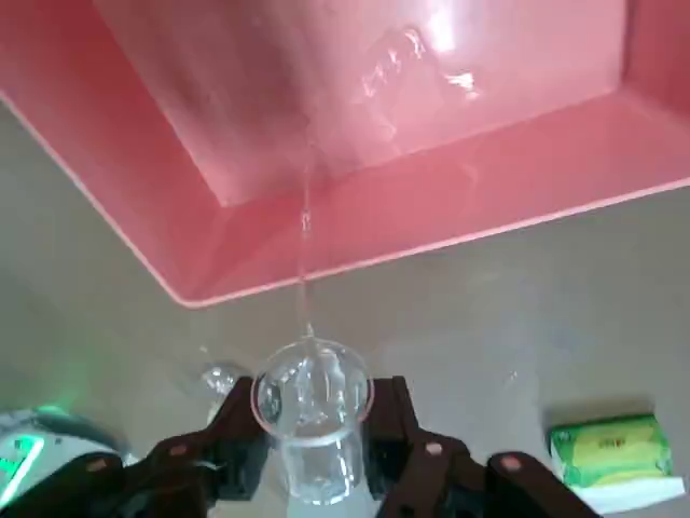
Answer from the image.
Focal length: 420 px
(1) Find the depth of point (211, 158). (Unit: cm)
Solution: About 31.0 cm.
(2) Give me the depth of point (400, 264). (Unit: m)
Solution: About 0.382 m.
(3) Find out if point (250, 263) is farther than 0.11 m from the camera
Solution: Yes.
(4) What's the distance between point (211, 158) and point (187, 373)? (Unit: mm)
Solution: About 295 mm.
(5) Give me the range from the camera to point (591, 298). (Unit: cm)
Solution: About 41.0 cm.
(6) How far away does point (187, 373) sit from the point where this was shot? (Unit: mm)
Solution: About 496 mm.
